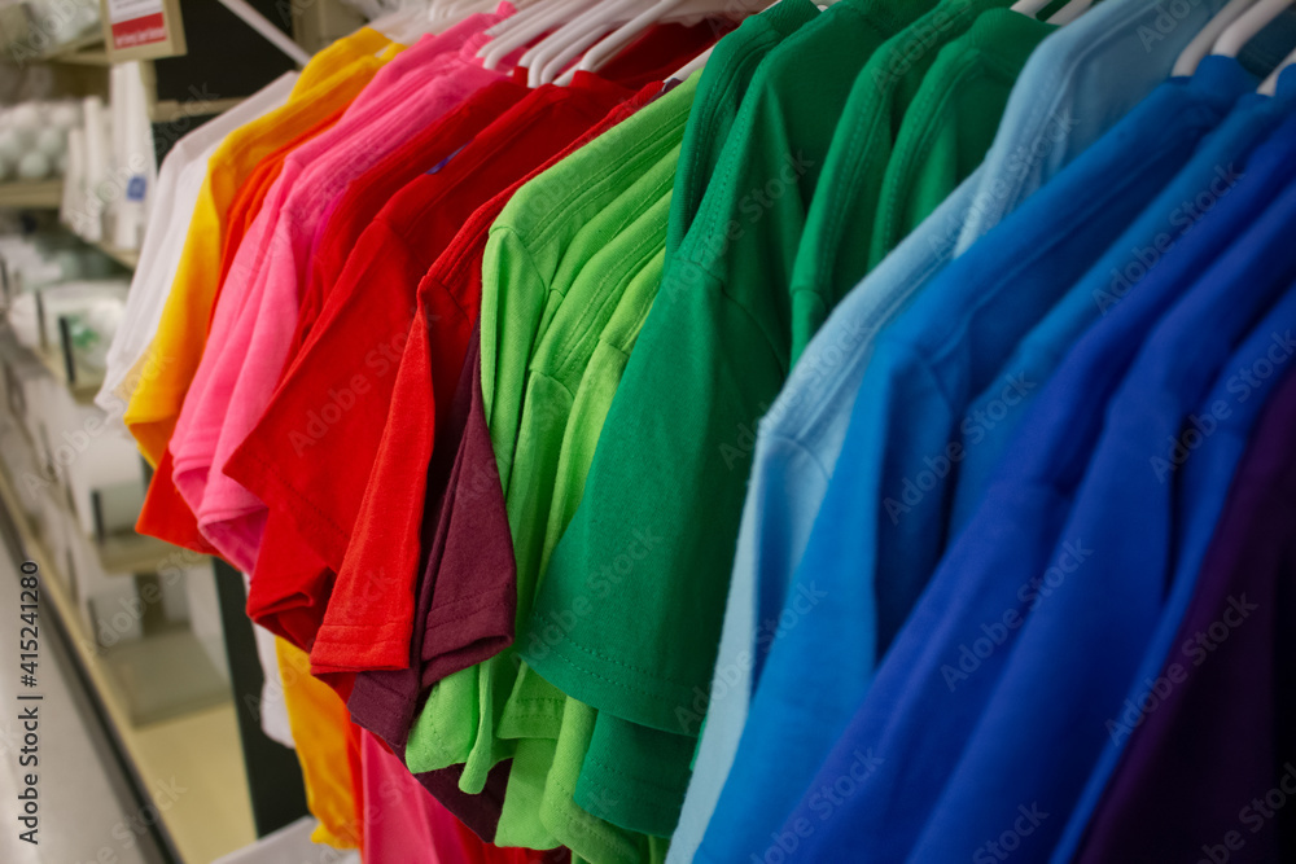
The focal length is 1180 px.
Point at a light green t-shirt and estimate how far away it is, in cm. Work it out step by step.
Position in the image: (504, 382)
Edges: (442, 766), (686, 82)
Apparent size = √((686 − 442)² + (766 − 82)²) = 726 px
True size ≈ 42.4 cm
Depth = focal length × true size / apparent size = 1180 × 42.4 / 726 = 68.9 cm
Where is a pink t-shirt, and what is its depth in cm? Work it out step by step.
Position in the image: (288, 271)
Edges: (187, 500), (502, 7)
Apparent size = √((502 − 187)² + (500 − 7)²) = 585 px
True size ≈ 41.3 cm
Depth = focal length × true size / apparent size = 1180 × 41.3 / 585 = 83.3 cm
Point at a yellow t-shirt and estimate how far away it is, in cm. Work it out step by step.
Position in the image: (210, 231)
Edges: (128, 425), (362, 29)
Apparent size = √((362 − 128)² + (425 − 29)²) = 460 px
True size ≈ 35.6 cm
Depth = focal length × true size / apparent size = 1180 × 35.6 / 460 = 91.3 cm
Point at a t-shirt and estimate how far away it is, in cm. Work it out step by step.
Position in the image: (857, 330)
Edges: (688, 816), (1116, 0)
Apparent size = √((1116 − 688)² + (816 − 0)²) = 921 px
True size ≈ 44.0 cm
Depth = focal length × true size / apparent size = 1180 × 44.0 / 921 = 56.4 cm
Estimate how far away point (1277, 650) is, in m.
0.48
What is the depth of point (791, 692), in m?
0.54
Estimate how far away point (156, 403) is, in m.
0.91
